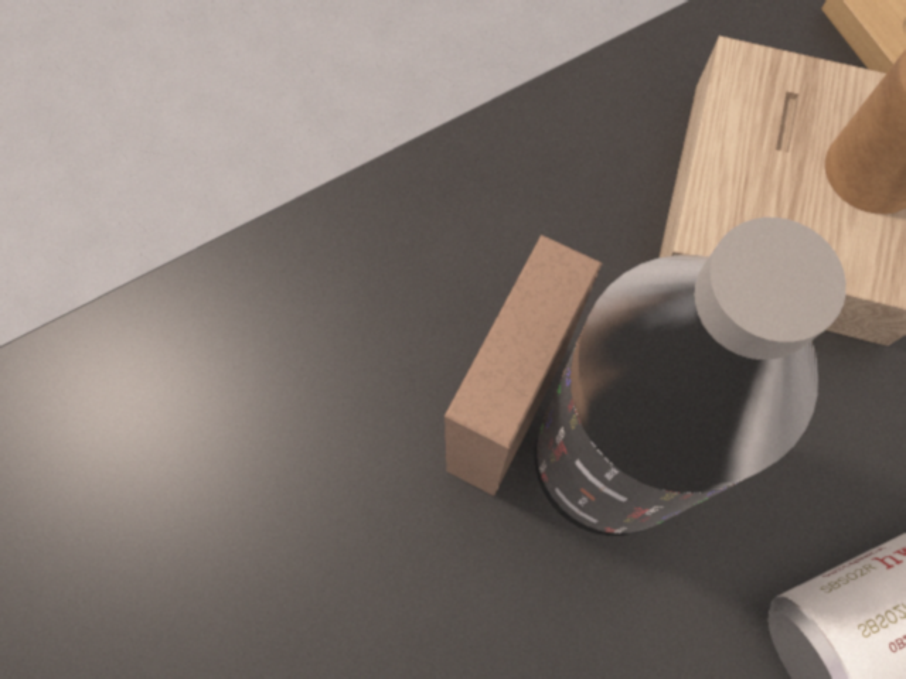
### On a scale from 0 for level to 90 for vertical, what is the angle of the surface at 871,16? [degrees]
0°

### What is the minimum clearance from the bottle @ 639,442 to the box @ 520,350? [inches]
0.2 inches

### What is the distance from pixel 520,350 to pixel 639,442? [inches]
2.7 inches

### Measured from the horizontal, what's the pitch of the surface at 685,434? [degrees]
63°

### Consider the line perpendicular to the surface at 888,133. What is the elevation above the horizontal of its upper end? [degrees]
0°

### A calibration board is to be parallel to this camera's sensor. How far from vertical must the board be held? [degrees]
71°

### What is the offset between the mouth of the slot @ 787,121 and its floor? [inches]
0.2 inches

